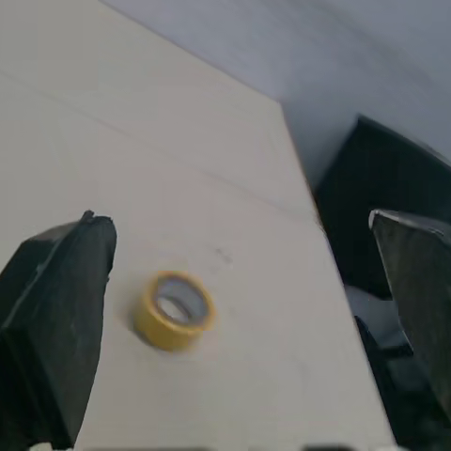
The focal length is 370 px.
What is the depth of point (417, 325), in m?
0.079
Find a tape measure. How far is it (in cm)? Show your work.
Position in the image: (175, 309)
Opposite edges: (148, 340), (198, 283)
Size in the image = √((198 − 148)² + (340 − 283)²) = 76 px
Physical size ≈ 4.2 cm
Distance from the camera = focal length × physical size / size in the image = 370 × 4.2 / 76 = 20.4 cm
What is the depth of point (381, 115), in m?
0.838
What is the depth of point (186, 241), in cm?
27.8
